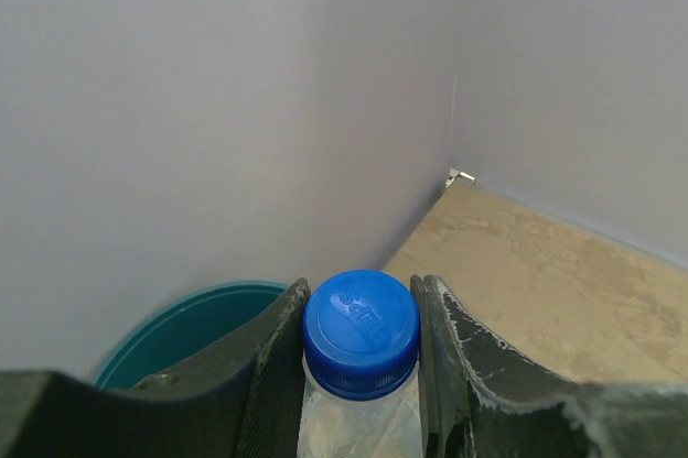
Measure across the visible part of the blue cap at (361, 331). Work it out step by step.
Physical size ~ 3.1 cm
Edges: (361, 270), (361, 400)
Size in the image = 400 - 270 = 130 px
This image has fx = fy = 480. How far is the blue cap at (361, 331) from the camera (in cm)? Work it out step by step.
Distance = focal length * physical size / size in the image = 480 * 3.1 / 130 = 11.4 cm
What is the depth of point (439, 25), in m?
0.705
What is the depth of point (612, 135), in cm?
73.0
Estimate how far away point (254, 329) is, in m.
0.097
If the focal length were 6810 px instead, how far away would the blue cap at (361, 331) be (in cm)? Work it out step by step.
Distance = focal length * physical size / size in the image = 6810 * 3.1 / 130 = 162.4 cm
